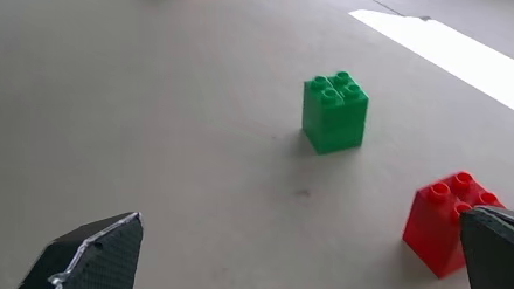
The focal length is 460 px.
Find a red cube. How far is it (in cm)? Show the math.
Pixel: (447, 222)
Edge pixels: (420, 258), (474, 178)
Apparent size = √((474 − 420)² + (258 − 178)²) = 97 px
Actual size ≈ 4.8 cm
Distance from the camera = focal length × actual size / apparent size = 460 × 4.8 / 97 = 22.8 cm
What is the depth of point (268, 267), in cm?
23.5
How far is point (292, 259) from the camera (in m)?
0.24
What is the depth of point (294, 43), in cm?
40.0
